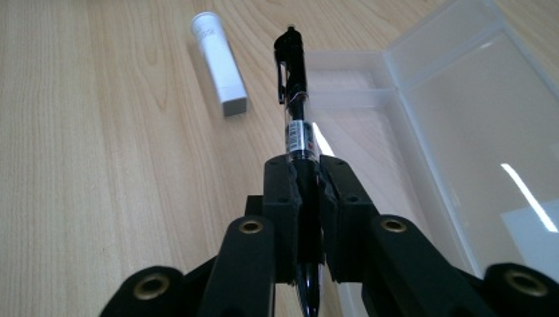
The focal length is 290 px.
Camera distance of point (31, 79)? I need it in centimetres. No need to be exact. Approximately 21 centimeters.
Roughly how much farther back than point (59, 147) is point (262, 11)? I need it in centimetres. No need to be exact. Approximately 9 centimeters.
How far does the black pen seen at (296, 111) lie from the point of view of this shot? I need it in centimetres. No need to be exact. Approximately 11 centimeters.
Now determine: the white tube-shaped eraser seen at (217, 60) or point (134, 252), which is farther from the camera? The white tube-shaped eraser seen at (217, 60).
Depth estimate for point (412, 111), please. I need it in centimetres. No need to be exact. Approximately 23 centimeters.
What distance separates point (229, 213) from the camera? I need it in centimetres. No need to be exact. Approximately 18 centimeters.
